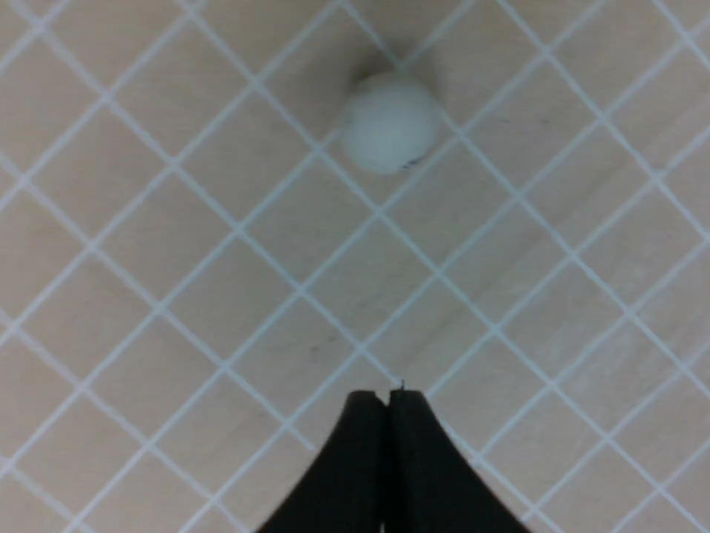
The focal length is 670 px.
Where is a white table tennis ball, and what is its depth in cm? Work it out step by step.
Pixel: (392, 117)
Edge pixels: (382, 174), (400, 72)
Apparent size = sqrt((400 - 382)^2 + (174 - 72)^2) = 104 px
Real size ≈ 3.9 cm
Distance = focal length * real size / apparent size = 670 * 3.9 / 104 = 25.1 cm
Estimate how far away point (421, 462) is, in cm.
9.0
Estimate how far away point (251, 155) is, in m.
0.28
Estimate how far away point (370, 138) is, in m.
0.25
